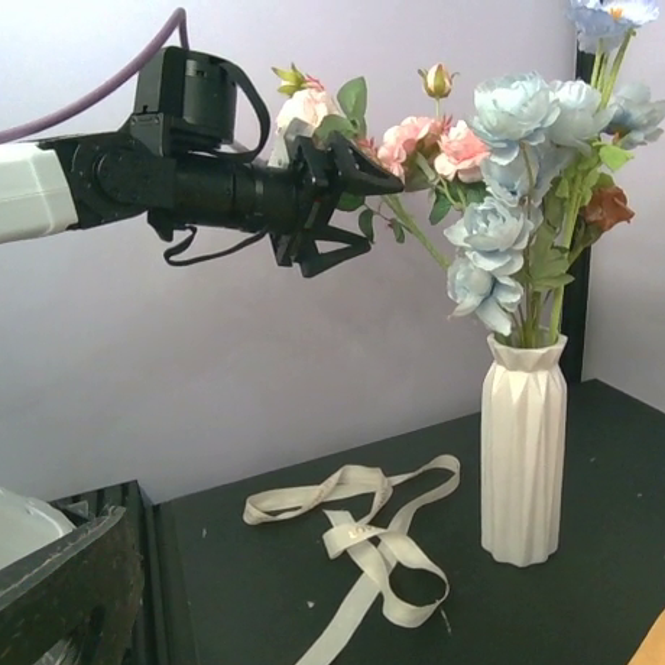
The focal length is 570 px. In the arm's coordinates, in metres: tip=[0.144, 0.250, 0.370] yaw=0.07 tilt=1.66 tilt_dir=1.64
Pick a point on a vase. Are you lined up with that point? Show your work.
Vase: pixel (524, 405)
Spot straight below the gripper: below the image
Error right in the image ≈ 0.105 m
Error up in the image ≈ 0.385 m
Image right, in the arm's axes = (cos(yaw), sin(yaw)) = (cos(0.07), sin(0.07)) = (0.998, 0.070)
Image up, in the arm's axes = (-sin(yaw), cos(yaw)) = (-0.070, 0.998)
Move = error right · image right + error up · image up = 0.105 · (0.998, 0.070) + 0.385 · (-0.070, 0.998) = (0.078, 0.392) m
Goal = tip + move = (0.144, 0.250) + (0.078, 0.392) = (0.222, 0.642) m
Length of the move = √(0.078² + 0.392²) = 0.400 m
Lined up (within 0.02 m)? 0.400 ≥ 0.02, so no
